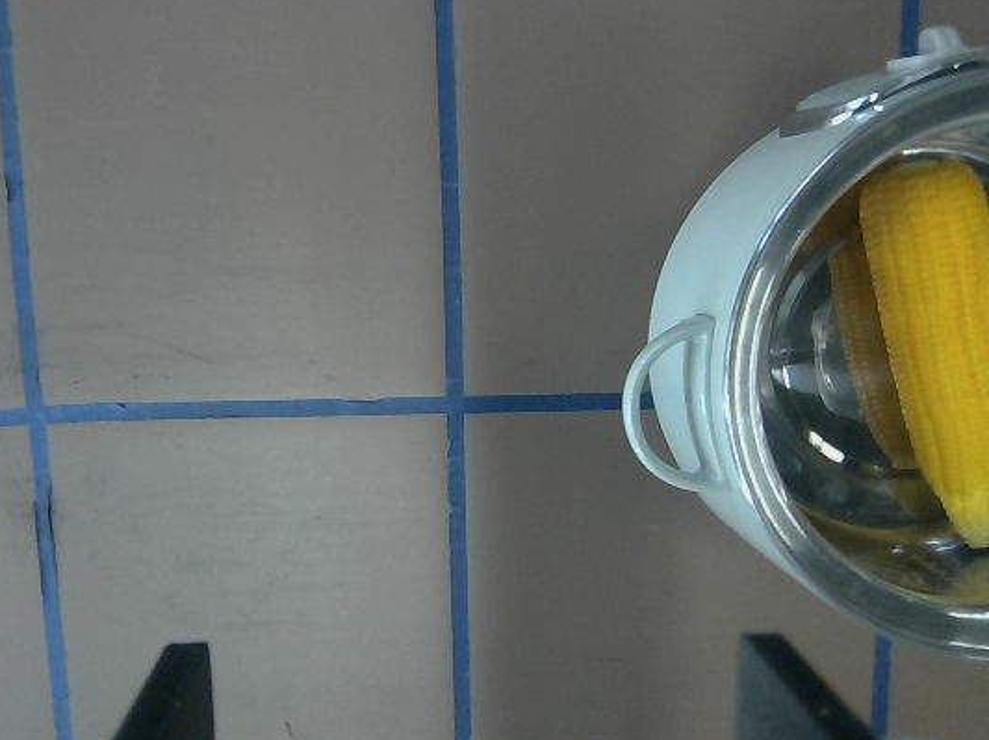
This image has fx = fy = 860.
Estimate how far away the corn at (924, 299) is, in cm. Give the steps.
Real size ~ 14.5 cm
Edges: (924, 162), (924, 473)
Size in the image = 473 - 162 = 311 px
Distance = focal length * real size / size in the image = 860 * 14.5 / 311 = 40.1 cm
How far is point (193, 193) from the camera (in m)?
0.472
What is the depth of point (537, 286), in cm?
47.0
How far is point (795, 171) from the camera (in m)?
0.343
